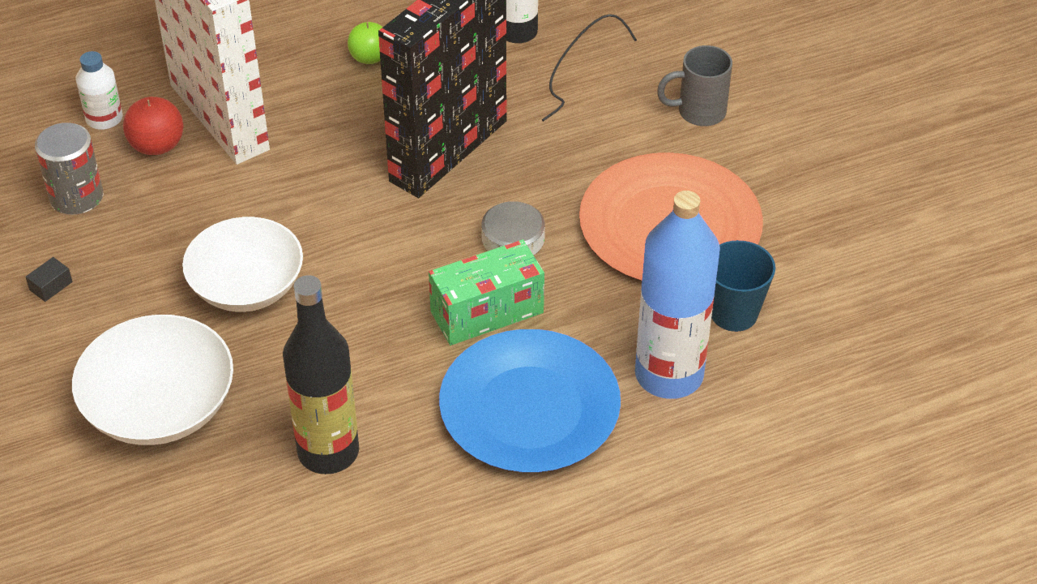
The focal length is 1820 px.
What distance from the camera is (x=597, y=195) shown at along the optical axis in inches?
98.25

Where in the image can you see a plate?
(530, 400)

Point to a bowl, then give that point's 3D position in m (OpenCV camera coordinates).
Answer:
(152,379), at (-0.462, 0.110, 2.292)

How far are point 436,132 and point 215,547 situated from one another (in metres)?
0.660

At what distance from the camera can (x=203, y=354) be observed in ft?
7.507

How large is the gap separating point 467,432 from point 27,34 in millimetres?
1017

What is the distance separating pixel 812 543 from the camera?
84.08 inches

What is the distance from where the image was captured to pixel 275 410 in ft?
7.431

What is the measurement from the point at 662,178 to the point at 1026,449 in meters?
0.626

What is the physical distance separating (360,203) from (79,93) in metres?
0.436

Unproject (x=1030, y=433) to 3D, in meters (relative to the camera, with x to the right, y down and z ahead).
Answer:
(0.632, 0.175, 2.244)

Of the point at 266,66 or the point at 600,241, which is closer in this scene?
the point at 600,241

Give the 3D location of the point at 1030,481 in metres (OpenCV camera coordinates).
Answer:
(0.620, 0.229, 2.196)

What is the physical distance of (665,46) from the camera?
8.931 ft

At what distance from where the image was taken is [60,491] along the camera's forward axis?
2.183 metres

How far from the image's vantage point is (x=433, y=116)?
243.3 centimetres

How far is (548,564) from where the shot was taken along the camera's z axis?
2115mm

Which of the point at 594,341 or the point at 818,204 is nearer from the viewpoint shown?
the point at 594,341

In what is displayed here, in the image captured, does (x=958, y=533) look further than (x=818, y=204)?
No
